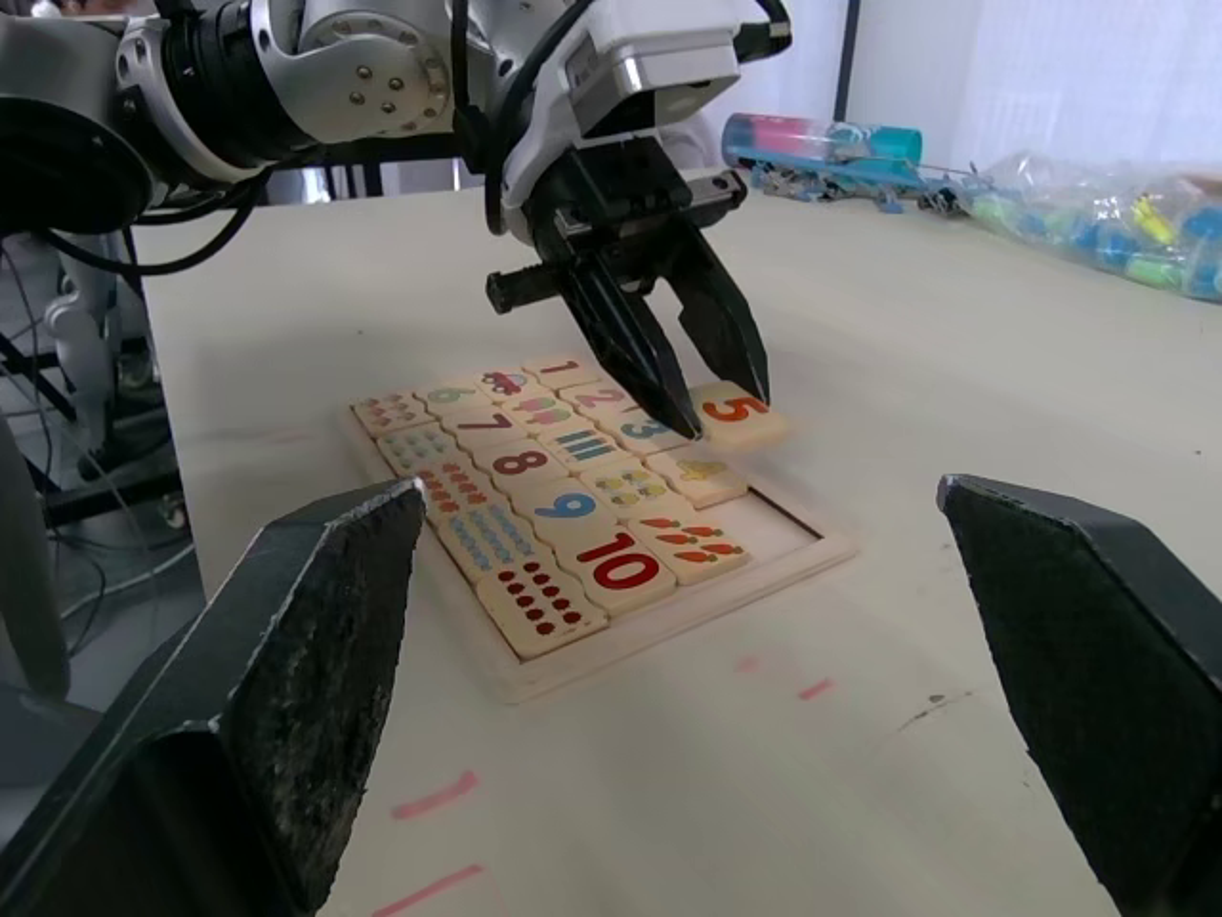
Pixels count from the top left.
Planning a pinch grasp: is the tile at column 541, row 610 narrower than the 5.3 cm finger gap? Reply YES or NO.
YES
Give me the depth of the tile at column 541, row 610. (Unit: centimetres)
21.9 cm
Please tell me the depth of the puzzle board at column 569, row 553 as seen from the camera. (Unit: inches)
9.5 in
